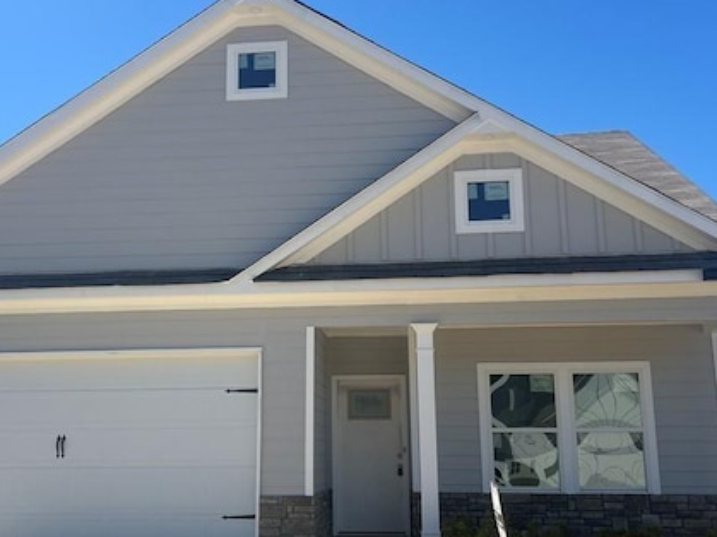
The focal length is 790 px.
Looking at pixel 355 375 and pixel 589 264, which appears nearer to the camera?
pixel 589 264

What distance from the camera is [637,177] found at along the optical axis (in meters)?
11.5

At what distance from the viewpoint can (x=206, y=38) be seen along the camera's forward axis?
10.8 m

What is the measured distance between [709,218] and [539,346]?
2.58 m

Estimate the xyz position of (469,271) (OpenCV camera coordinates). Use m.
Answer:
(1.25, 0.03, 9.02)

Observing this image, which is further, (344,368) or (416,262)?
(344,368)

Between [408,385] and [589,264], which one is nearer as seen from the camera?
[589,264]

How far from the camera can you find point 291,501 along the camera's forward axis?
8.77m

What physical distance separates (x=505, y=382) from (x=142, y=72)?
643cm

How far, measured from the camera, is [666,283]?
8.92 metres

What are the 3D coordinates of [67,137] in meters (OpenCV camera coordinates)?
(-3.98, -1.79, 10.59)

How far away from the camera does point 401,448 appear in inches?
452

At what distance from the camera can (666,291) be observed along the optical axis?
9057 millimetres

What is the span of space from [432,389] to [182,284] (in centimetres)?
316

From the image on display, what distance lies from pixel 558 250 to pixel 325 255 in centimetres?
271

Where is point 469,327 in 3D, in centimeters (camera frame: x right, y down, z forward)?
(137, 74, 986)

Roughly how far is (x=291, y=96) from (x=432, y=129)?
1.92 metres

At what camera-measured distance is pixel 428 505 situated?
338 inches

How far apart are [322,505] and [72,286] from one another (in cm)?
407

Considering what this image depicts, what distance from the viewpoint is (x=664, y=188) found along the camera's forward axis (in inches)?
439

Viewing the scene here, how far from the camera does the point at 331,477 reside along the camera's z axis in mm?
11166
